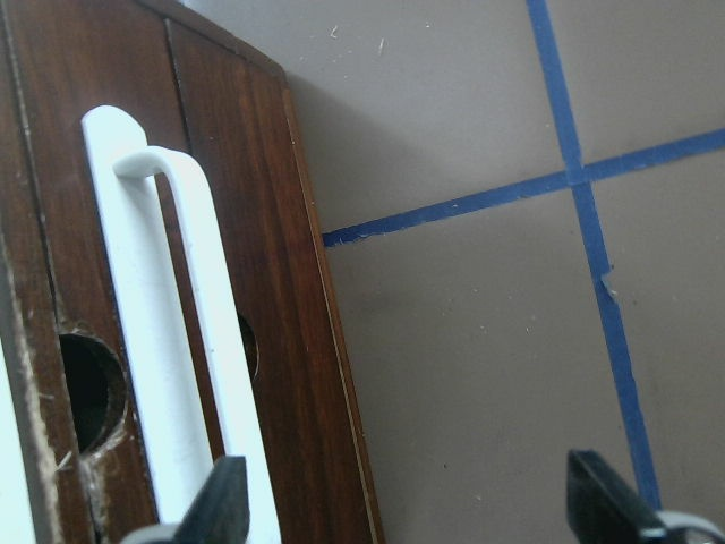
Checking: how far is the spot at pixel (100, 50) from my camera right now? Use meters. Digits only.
0.21

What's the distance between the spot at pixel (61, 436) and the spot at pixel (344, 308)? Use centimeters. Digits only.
20

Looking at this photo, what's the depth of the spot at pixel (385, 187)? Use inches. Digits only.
13

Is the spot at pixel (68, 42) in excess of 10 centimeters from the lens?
Yes.

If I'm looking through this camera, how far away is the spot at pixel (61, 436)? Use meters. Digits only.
0.16

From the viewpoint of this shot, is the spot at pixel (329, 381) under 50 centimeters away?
Yes.

